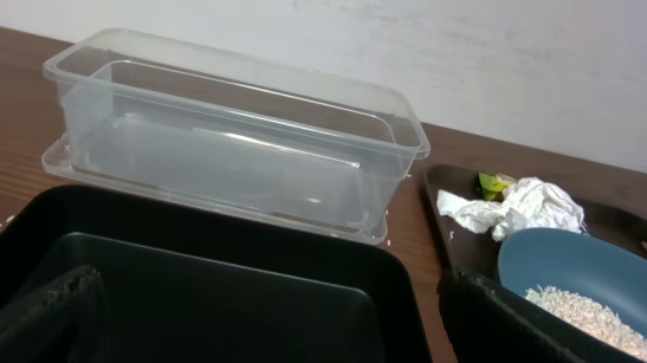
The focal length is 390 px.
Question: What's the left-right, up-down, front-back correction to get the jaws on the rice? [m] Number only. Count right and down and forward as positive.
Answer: [+0.271, +0.194, +0.156]

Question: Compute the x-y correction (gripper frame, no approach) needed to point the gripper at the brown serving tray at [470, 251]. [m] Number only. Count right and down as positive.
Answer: [+0.193, +0.178]

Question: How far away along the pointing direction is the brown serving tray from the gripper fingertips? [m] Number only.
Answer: 0.220

